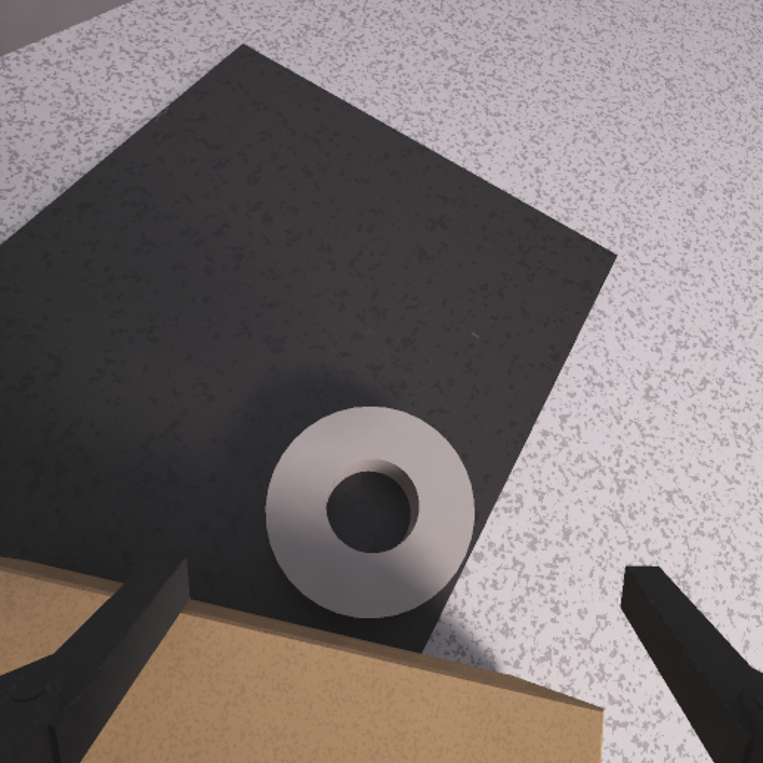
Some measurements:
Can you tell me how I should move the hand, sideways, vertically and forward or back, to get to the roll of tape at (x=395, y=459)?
0.5 centimetres to the left / 0.1 centimetres up / 7.4 centimetres forward

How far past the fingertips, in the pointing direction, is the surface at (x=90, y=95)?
about 17.4 centimetres

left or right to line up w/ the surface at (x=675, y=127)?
right

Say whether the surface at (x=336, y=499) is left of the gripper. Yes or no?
yes

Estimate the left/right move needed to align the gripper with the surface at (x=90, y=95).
15.2 centimetres to the left

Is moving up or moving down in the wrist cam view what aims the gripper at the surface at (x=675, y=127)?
up

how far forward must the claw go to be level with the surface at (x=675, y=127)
about 23.6 centimetres

